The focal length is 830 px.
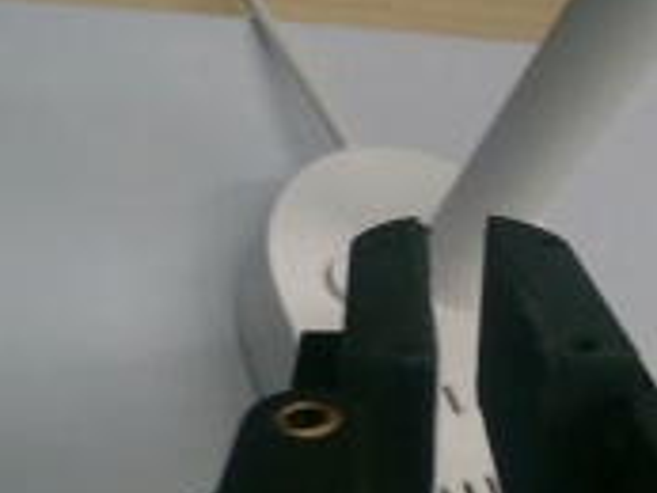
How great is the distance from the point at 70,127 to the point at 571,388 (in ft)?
0.70

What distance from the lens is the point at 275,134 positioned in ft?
0.94

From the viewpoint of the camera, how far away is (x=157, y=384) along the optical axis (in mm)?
210

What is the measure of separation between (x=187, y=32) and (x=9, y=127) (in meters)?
0.08

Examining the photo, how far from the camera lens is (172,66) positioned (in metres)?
0.29

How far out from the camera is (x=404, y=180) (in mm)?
245

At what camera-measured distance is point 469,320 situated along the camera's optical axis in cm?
21.4

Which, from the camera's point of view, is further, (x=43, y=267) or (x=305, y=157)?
(x=305, y=157)

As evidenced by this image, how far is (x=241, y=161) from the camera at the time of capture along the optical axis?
272mm

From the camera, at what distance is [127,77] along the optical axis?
0.28 meters

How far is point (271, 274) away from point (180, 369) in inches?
1.41

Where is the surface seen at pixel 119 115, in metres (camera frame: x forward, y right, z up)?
(0.267, -0.066, 0.042)

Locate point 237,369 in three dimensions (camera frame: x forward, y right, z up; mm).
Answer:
(220, -24, -33)

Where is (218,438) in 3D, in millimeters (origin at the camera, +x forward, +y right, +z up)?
(206, -27, -47)

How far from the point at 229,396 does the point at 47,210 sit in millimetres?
74

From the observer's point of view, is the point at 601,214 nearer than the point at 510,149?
No

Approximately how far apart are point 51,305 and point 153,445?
0.05m

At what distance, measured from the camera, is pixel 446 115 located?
0.33m

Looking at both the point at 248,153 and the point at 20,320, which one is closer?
the point at 20,320

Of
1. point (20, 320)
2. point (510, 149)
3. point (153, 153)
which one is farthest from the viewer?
point (153, 153)

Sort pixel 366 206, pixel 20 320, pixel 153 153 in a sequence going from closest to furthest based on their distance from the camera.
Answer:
pixel 20 320, pixel 366 206, pixel 153 153

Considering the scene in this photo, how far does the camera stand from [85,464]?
0.628 ft
